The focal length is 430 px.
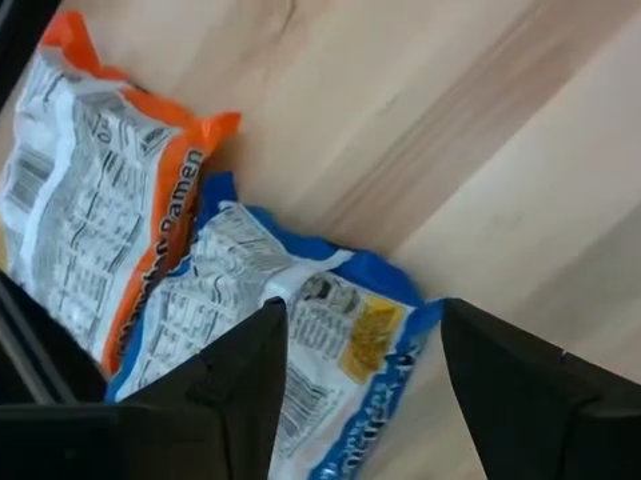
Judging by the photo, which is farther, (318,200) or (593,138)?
(318,200)

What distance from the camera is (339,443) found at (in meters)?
0.141

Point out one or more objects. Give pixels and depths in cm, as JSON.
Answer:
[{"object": "orange packet", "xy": [95, 212], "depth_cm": 16.6}]

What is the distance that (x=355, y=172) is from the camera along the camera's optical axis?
0.165 metres

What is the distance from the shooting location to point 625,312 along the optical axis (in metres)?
0.136

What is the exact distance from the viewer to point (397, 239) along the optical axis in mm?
160

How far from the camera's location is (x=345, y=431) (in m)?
0.140

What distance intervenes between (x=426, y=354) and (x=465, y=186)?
0.061 metres

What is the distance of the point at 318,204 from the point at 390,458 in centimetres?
10.0

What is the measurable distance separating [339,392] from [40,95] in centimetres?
16.6

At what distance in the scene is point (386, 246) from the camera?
16.1cm

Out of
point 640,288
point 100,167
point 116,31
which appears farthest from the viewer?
point 116,31

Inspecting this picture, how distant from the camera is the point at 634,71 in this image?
0.135 meters

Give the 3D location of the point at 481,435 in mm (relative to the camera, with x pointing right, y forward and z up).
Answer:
(32, 85, -39)

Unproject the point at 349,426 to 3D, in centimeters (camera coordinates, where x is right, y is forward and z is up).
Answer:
(0.9, 14.0, -6.1)

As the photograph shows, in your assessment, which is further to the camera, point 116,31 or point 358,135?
point 116,31

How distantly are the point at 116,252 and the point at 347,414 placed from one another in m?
0.103

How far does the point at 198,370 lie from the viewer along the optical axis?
68 mm
